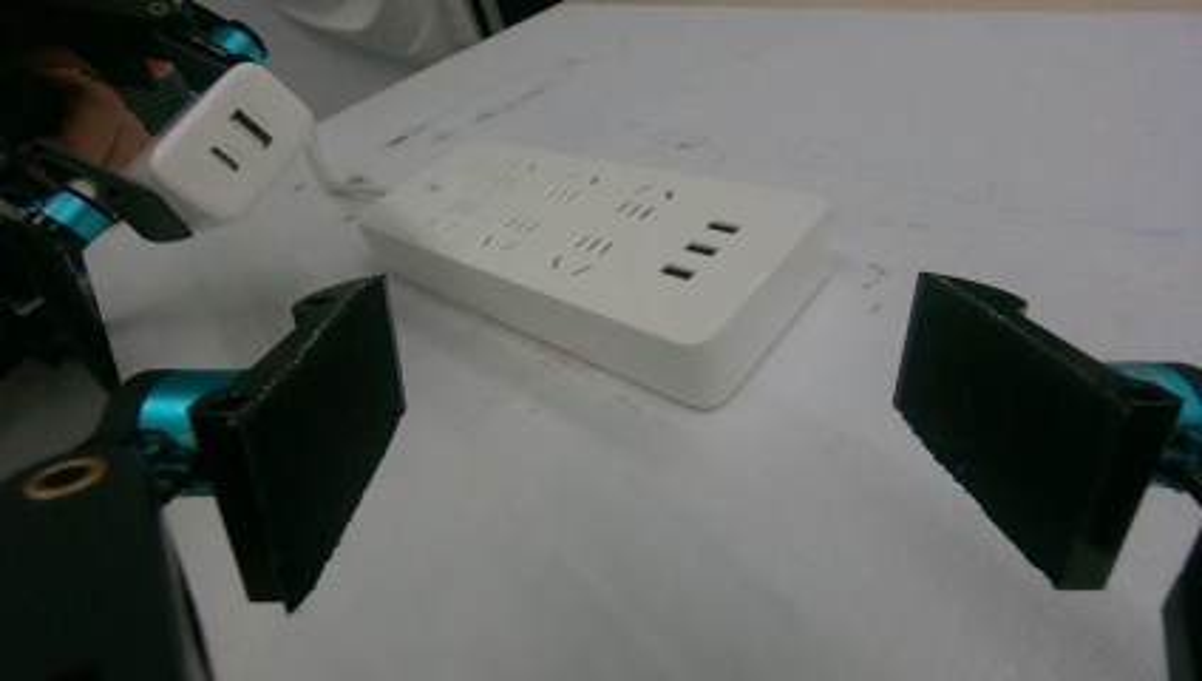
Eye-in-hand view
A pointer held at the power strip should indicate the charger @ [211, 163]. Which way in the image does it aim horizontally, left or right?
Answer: left
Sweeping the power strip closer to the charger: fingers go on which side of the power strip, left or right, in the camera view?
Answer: right
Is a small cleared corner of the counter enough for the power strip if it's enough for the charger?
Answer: no
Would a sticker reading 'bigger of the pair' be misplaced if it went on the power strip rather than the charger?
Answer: no
